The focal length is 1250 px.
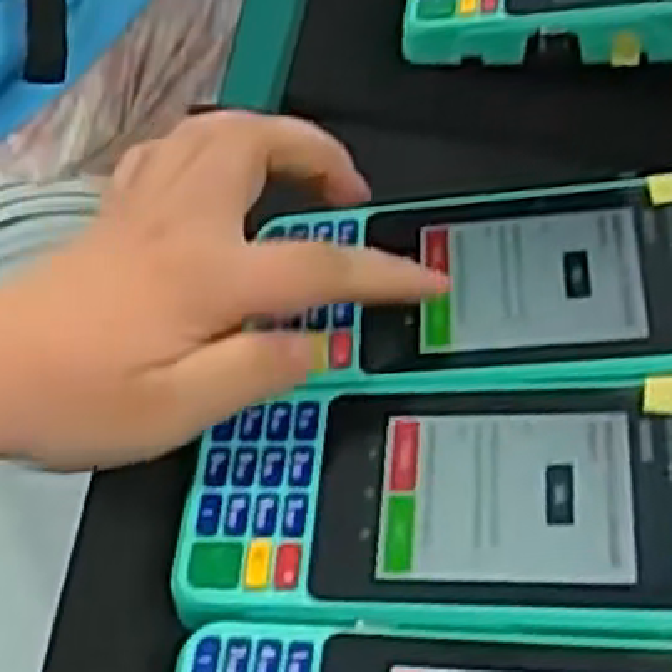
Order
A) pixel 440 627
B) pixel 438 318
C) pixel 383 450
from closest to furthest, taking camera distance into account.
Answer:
pixel 440 627 → pixel 383 450 → pixel 438 318

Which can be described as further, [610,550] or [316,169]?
[316,169]

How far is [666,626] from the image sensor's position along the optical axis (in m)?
0.316

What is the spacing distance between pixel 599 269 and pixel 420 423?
0.076 m

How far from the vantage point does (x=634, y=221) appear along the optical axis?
0.399 meters

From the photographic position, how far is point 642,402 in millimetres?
355

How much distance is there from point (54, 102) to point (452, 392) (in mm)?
460

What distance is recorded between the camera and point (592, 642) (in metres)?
0.318

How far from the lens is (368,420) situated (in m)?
0.374

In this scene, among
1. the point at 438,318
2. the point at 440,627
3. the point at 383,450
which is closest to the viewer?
the point at 440,627

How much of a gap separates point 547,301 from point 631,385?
0.042 metres

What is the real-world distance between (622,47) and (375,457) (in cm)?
21.7

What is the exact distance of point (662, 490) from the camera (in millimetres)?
337

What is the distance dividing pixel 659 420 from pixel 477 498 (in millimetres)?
53

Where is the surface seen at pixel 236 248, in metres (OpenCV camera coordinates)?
(-0.029, -0.025, 0.359)

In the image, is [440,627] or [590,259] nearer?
[440,627]

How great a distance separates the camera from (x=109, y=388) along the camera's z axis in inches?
13.35

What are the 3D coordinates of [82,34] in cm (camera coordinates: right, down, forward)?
(-15.1, -18.1, 73.1)

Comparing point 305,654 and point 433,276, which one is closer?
point 305,654

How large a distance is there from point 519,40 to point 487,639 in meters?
0.263

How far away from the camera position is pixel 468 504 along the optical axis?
13.60 inches

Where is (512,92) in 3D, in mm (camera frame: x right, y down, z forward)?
(69, -97, 507)

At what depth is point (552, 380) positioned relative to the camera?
369 millimetres
